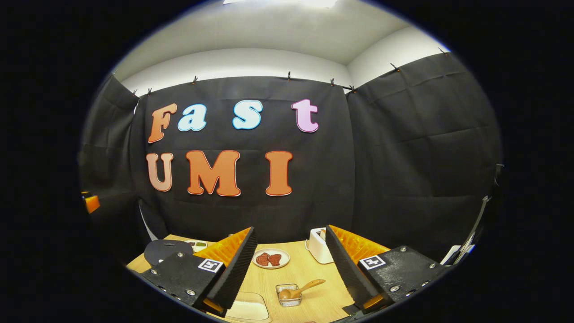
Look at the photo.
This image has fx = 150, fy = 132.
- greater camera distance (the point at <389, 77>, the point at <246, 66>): the point at <246, 66>
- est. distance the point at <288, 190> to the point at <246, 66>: 1241 mm
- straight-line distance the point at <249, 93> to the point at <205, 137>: 442 mm
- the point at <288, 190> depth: 871 mm
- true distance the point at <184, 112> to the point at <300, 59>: 1453 mm
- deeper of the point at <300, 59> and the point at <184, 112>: the point at <300, 59>
